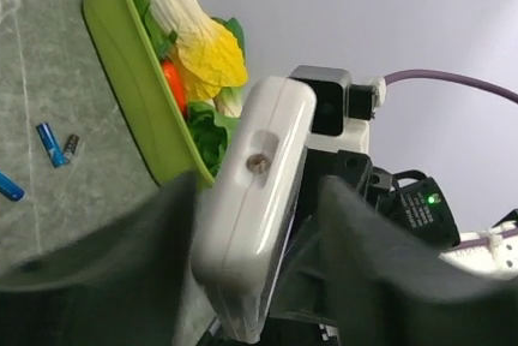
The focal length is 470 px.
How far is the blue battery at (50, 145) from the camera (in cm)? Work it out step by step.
Physical size: about 4.3 cm
Edge pixels: (40, 124), (61, 165)
Size in pixels = sqrt((61 - 40)^2 + (165 - 124)^2) = 46 px
Depth = focal length * physical size / size in pixels = 470 * 4.3 / 46 = 43.9 cm
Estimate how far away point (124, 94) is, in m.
0.622
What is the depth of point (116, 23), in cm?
60.6
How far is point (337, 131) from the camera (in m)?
0.320
